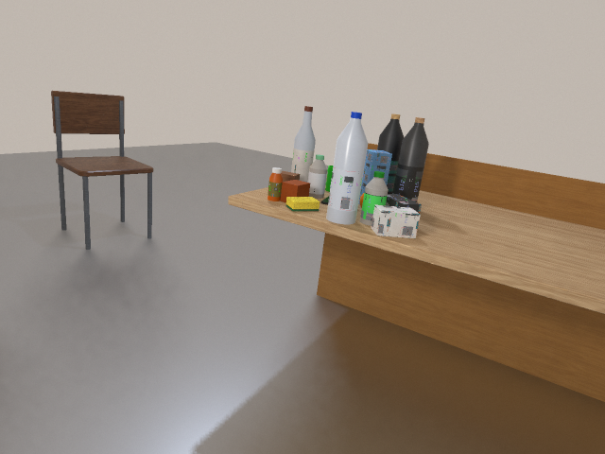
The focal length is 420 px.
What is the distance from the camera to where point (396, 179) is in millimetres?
1439

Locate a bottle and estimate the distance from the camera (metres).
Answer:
(318, 178), 1.458 metres

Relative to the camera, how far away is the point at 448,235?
1.237 meters

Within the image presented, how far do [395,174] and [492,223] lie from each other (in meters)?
0.366

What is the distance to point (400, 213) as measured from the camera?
113.6 centimetres

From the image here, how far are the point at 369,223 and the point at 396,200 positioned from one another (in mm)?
107

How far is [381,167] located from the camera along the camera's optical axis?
1.387m

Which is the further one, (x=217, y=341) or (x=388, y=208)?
(x=217, y=341)

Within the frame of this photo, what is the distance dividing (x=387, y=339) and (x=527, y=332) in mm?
571

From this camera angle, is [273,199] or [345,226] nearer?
[345,226]

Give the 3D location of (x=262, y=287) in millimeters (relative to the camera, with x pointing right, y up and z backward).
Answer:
(-214, -320, -2251)

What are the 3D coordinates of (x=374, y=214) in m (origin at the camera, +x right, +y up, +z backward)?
(0.203, 0.036, -1.186)

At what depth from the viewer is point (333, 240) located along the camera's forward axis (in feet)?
6.945

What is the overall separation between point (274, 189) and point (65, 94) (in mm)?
1842

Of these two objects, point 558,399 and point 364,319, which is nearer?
point 558,399

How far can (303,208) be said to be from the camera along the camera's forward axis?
129.6cm

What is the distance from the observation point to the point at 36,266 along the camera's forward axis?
217.9 centimetres

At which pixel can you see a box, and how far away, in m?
[395,221], 1.142 m

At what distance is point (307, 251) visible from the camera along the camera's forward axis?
2.840 m
